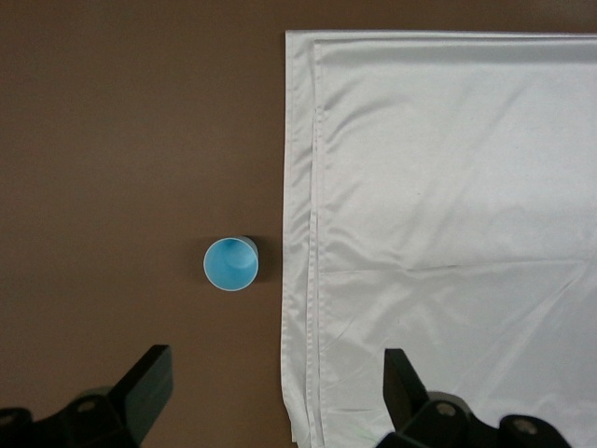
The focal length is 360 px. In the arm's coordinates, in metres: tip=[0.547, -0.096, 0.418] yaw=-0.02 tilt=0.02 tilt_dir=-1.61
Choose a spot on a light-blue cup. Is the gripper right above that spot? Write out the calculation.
Light-blue cup: at (230, 261)
Where the gripper would land: (295, 239)
Error right in the picture ≈ -0.105 m
Error up in the picture ≈ -0.035 m
Picture right, in the arm's axes = (cos(yaw), sin(yaw)) = (cos(-0.02), sin(-0.02)) = (1.000, -0.020)
Picture up, in the arm's axes = (-sin(yaw), cos(yaw)) = (0.020, 1.000)
Move = error right · picture right + error up · picture up = -0.105 · (1.000, -0.020) + (-0.035) · (0.020, 1.000) = (-0.106, -0.033) m
Target = tip + move = (0.547, -0.096) + (-0.106, -0.033) = (0.441, -0.129) m
Distance to move = √((-0.106)² + (-0.033)²) = 0.111 m
Lined up (within 0.02 m)? 0.111 ≥ 0.02, so no
